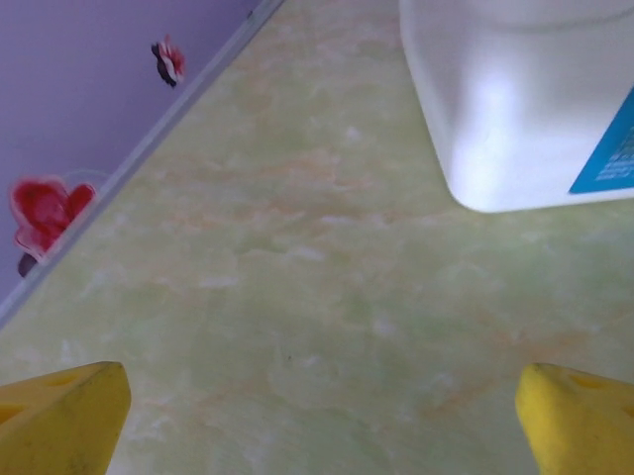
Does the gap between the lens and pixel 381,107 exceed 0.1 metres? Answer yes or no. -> yes
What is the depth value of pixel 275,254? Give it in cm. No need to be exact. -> About 21 centimetres from the camera.
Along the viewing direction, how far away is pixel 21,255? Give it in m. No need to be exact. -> It's about 0.28 metres away.
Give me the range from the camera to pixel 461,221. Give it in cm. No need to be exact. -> 20 centimetres.
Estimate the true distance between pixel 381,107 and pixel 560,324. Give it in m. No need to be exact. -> Estimated: 0.17 metres.
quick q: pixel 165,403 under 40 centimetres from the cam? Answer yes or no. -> yes
